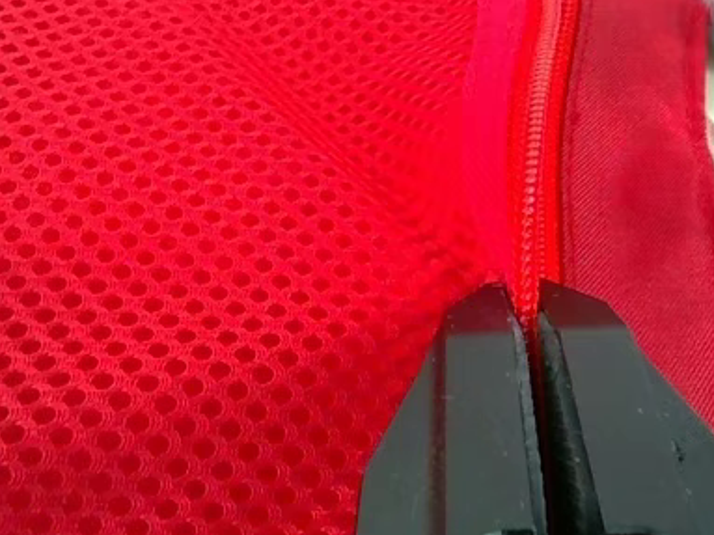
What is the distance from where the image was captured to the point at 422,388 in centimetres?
7.3

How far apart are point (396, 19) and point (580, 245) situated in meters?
0.065

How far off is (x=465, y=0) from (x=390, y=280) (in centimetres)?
6.8

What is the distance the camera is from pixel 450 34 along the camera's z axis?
0.140 m

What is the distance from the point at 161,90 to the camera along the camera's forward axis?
0.441 ft

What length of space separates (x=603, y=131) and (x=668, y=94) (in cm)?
2.4

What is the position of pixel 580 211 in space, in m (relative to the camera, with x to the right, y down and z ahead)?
(0.035, -0.009, 0.110)

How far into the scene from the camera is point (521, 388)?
6.8cm

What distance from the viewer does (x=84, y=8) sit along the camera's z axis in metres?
0.146

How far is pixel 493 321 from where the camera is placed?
7.8 centimetres

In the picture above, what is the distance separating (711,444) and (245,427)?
62mm

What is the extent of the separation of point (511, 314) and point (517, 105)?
0.162ft

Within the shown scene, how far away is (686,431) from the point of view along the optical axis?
62 millimetres

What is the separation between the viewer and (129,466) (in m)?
0.101

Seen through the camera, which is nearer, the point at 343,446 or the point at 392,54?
the point at 343,446

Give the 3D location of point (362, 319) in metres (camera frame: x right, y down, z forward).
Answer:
(0.001, 0.008, 0.110)

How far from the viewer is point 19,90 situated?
0.443 ft

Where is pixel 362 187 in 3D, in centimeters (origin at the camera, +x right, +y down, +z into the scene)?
(0.1, -1.3, 12.2)

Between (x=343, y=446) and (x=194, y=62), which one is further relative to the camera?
(x=194, y=62)

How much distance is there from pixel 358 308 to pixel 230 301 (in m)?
0.019
